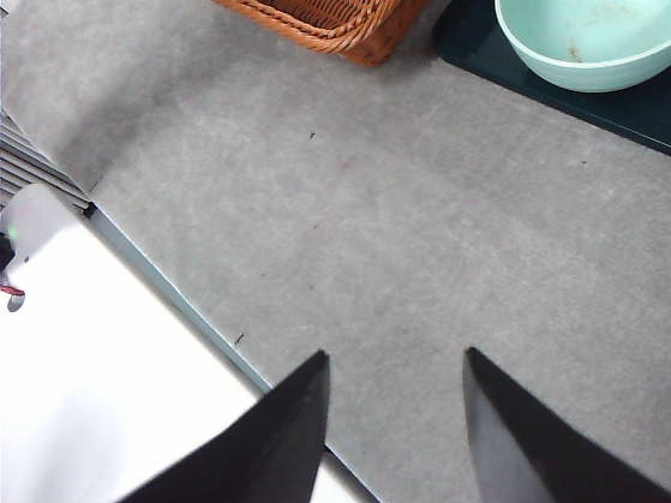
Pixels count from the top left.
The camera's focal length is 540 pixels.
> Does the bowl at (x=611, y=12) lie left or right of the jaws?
right
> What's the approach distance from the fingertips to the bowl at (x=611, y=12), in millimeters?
274
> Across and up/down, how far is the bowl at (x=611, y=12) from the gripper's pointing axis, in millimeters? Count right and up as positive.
(140, 80)
